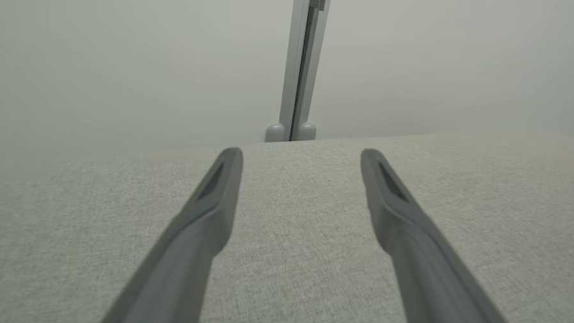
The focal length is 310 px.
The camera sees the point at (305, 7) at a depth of 53.6 cm.
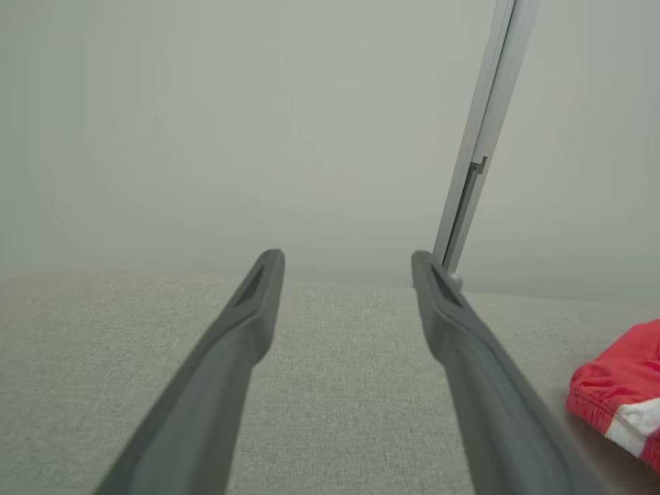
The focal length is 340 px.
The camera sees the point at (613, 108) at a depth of 58.0 cm.
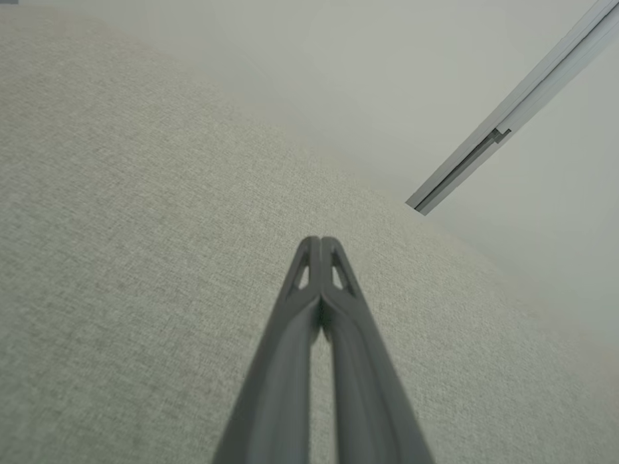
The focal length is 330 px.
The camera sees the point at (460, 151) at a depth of 68.5 cm.
